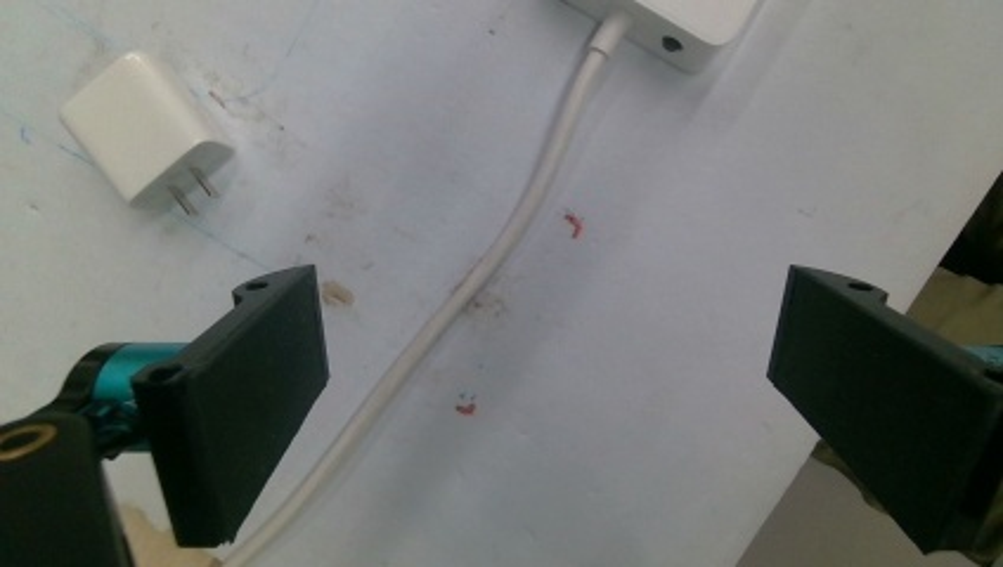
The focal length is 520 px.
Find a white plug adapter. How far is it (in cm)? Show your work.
Location: (152, 138)
Edges: (109, 175), (194, 105)
Apparent size = √((194 − 109)² + (175 − 105)²) = 110 px
Real size ≈ 4.6 cm
Distance from the camera = focal length × real size / apparent size = 520 × 4.6 / 110 = 21.7 cm
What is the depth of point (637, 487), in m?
0.234
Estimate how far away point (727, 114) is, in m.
0.224
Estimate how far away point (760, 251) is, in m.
0.227
